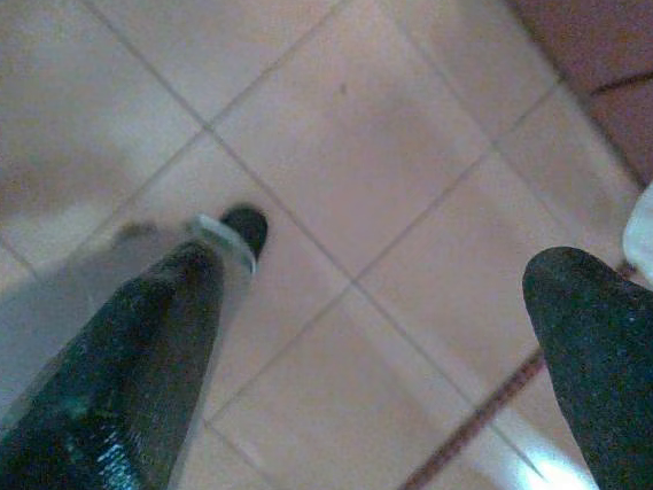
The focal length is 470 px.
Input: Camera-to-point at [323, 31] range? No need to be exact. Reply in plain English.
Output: Looking through the camera, the point at [323, 31] is about 0.61 meters away.
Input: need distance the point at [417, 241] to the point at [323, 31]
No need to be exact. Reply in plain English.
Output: The point at [417, 241] and the point at [323, 31] are 0.32 meters apart.
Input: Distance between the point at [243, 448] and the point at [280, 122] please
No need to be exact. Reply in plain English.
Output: The Euclidean distance from the point at [243, 448] to the point at [280, 122] measures 0.48 meters.
